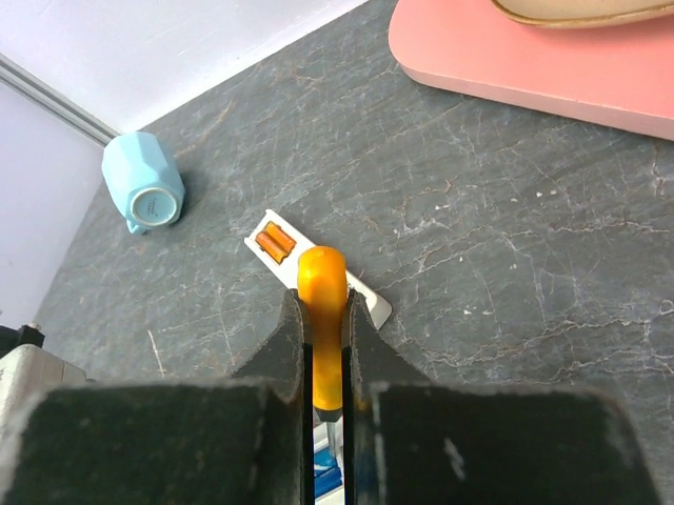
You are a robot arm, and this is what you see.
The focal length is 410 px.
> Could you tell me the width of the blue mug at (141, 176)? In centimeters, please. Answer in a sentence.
From the image, the width of the blue mug at (141, 176) is estimated at 7.4 cm.
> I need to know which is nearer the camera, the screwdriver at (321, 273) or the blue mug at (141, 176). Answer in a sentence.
Comparing the screwdriver at (321, 273) with the blue mug at (141, 176), the nearer to the camera is the screwdriver.
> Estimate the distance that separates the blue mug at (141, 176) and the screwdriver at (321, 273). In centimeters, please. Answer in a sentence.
The blue mug at (141, 176) and the screwdriver at (321, 273) are 37.2 cm apart.
